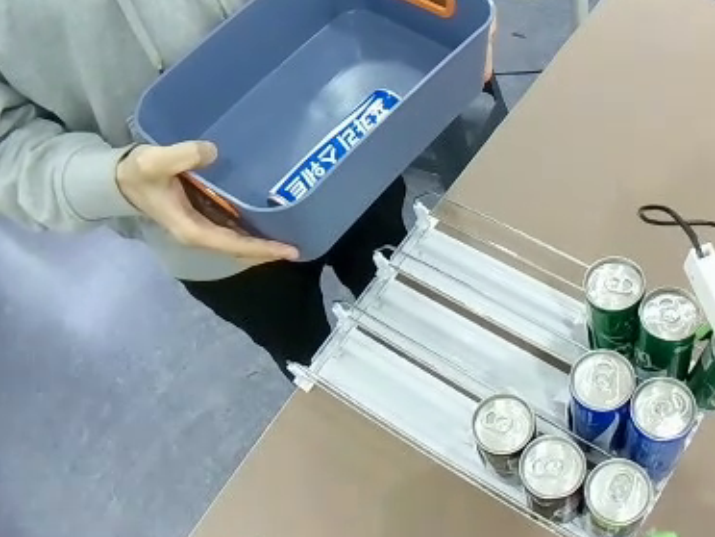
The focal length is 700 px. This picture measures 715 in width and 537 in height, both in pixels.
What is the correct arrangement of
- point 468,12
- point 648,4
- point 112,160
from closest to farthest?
point 112,160 → point 468,12 → point 648,4

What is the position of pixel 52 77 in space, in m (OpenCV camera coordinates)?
(-0.277, -0.174, 0.570)

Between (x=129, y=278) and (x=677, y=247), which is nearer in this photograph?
(x=677, y=247)

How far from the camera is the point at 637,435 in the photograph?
49.0 cm

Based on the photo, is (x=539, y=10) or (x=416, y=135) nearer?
(x=416, y=135)

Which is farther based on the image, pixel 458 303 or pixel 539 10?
pixel 539 10

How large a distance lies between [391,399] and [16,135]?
45.1cm

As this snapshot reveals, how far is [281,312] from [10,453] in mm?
1445

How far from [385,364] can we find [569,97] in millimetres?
417

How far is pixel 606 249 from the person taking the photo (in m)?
0.71

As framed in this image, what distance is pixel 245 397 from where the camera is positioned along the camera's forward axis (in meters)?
1.78

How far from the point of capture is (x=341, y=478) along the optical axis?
0.67 meters

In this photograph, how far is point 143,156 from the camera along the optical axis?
1.707 feet

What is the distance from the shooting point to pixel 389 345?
2.374 ft

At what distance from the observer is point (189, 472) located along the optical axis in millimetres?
1714

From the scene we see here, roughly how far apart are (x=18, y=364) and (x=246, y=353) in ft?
2.81

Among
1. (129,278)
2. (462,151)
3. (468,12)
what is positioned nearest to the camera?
(468,12)

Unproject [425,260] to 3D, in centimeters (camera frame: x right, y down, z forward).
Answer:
(7.5, -0.9, 76.2)

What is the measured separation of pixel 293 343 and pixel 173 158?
0.60 metres

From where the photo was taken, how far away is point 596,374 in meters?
0.51

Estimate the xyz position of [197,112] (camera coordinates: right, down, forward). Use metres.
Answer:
(-0.152, -0.146, 0.628)

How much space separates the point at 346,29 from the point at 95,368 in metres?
1.60

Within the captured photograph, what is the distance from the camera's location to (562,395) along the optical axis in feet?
2.10
